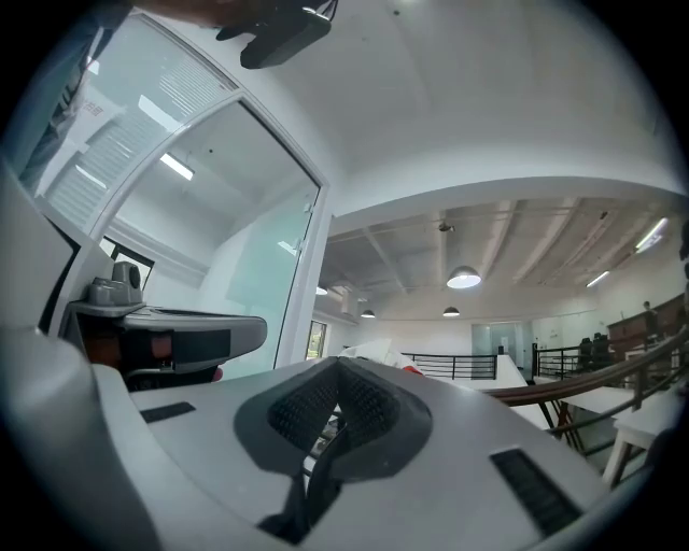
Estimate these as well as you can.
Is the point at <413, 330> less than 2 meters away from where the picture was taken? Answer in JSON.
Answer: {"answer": false}
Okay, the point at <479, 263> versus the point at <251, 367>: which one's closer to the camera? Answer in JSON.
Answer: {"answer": "point at <251, 367>"}
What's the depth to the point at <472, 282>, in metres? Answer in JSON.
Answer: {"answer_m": 2.01}
